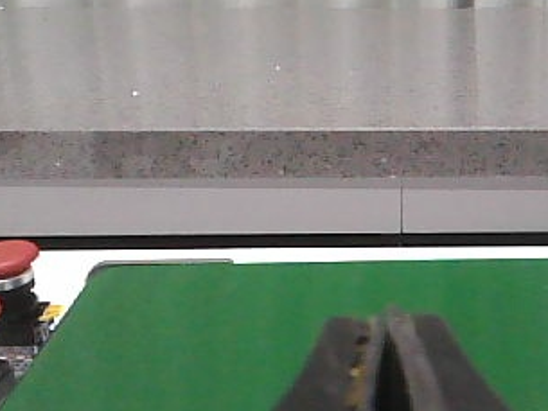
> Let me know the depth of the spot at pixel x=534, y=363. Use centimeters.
About 38 centimeters.
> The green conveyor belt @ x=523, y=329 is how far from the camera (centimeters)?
The depth is 41 centimeters.
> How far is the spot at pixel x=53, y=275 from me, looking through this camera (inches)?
About 26 inches from the camera.
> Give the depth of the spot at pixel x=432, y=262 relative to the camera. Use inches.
It's roughly 19 inches from the lens.
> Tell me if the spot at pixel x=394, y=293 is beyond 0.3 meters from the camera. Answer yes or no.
yes
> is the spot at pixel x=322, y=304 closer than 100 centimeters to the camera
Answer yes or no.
yes
